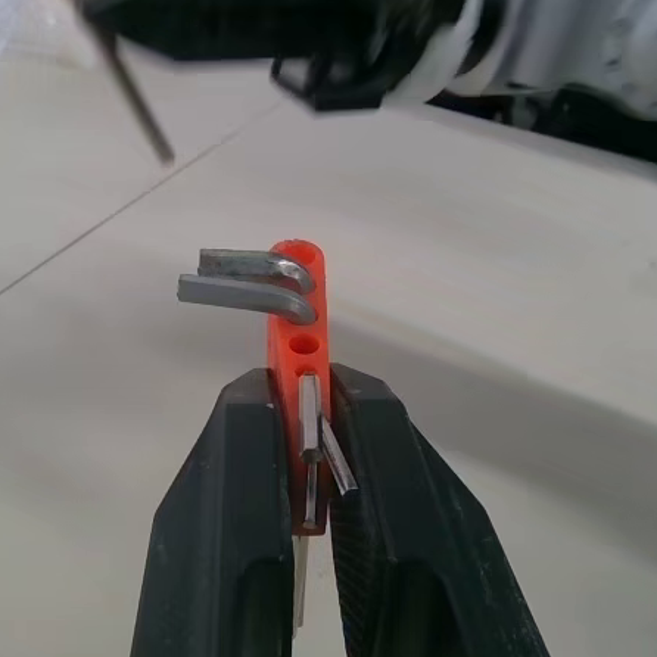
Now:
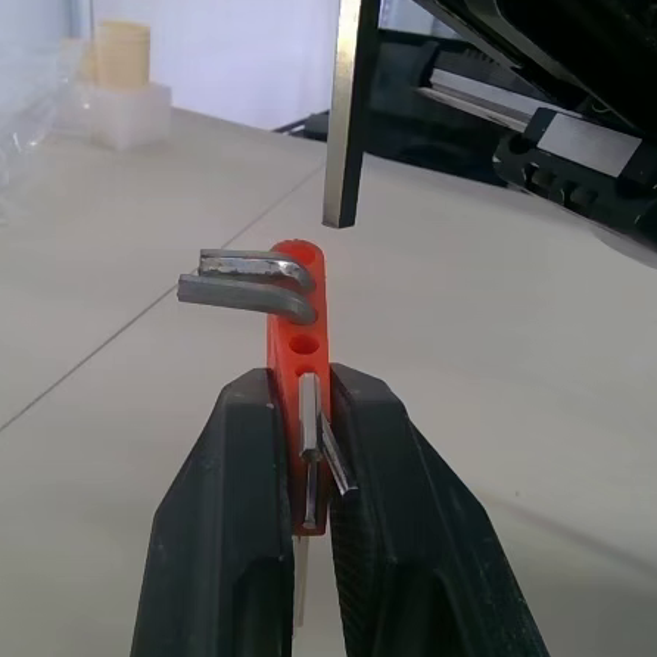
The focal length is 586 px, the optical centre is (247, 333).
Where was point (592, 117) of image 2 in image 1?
moved
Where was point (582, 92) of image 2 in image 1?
moved
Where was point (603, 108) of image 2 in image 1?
moved
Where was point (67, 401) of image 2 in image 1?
[19, 300]
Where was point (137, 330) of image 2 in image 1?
[94, 237]
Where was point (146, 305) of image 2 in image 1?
[105, 214]
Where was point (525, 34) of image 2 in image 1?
moved
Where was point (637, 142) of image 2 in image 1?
moved
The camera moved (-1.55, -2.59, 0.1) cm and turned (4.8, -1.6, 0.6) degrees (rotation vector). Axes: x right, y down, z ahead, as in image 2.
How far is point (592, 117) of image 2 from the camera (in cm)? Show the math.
Same point in image 1: it moved, so can't triangulate
Depth by eye ~ 10.9 cm
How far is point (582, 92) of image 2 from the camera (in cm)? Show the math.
Same point in image 1: it moved, so can't triangulate
Depth by eye ~ 10.5 cm
